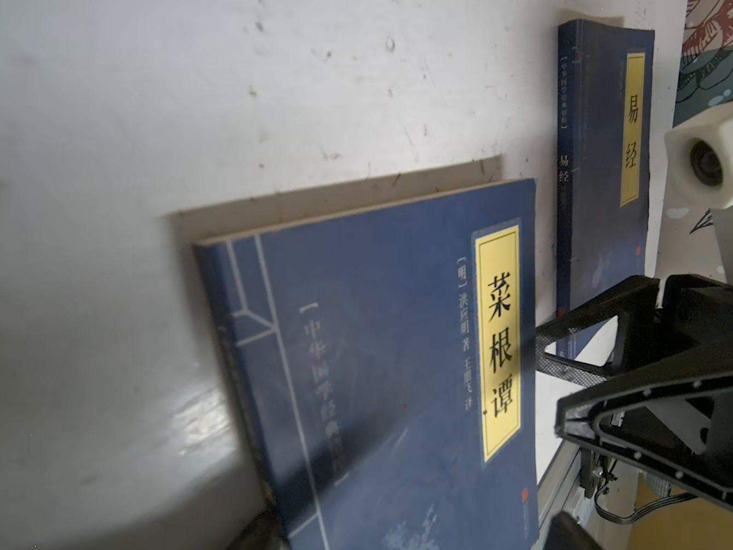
Q1. Drag the yellow label seen at [500, 244] horizontally toward the nearest side edge of the frame. Which of its sides is at the back, right or left?
A1. Left.

Q2. Horizontally in the camera view, the space between the yellow label seen at [500, 244] and the book seen at [373, 310] lies on which side of the yellow label seen at [500, 244], right or left?
A2. Left.

